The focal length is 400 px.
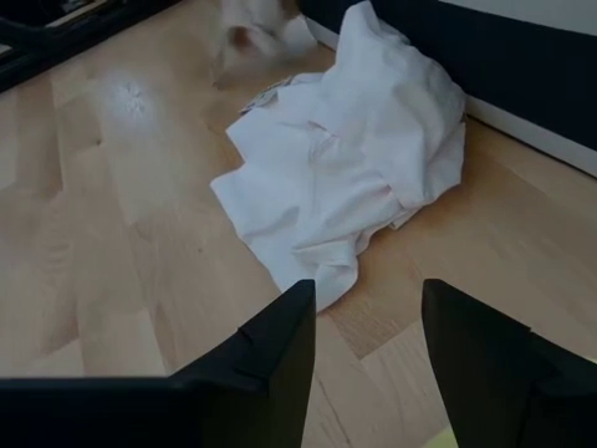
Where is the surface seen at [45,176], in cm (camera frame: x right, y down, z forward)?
(-22.3, -4.2, 37.4)

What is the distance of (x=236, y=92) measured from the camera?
14.33 inches

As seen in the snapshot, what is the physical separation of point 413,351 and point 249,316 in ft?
0.285

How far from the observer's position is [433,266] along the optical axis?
0.656 feet

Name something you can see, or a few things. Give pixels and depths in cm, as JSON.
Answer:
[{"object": "pale garment", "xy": [352, 163], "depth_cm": 21.1}]

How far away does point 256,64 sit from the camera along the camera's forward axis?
38.6cm

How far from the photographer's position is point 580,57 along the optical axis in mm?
161

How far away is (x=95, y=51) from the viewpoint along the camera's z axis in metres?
0.530

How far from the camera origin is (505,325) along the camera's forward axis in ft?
0.244

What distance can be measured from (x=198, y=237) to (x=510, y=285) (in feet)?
0.605

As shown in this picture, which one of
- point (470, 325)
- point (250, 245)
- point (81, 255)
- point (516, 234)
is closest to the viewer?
point (470, 325)

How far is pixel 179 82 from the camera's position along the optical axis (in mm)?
408

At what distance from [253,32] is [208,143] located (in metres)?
0.121

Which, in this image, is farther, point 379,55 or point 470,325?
point 379,55

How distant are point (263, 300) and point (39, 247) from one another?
0.196 m

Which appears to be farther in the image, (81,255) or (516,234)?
(81,255)

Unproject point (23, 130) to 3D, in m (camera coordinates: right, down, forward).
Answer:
(-0.289, -0.099, 0.448)

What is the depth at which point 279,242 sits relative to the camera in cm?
22.6
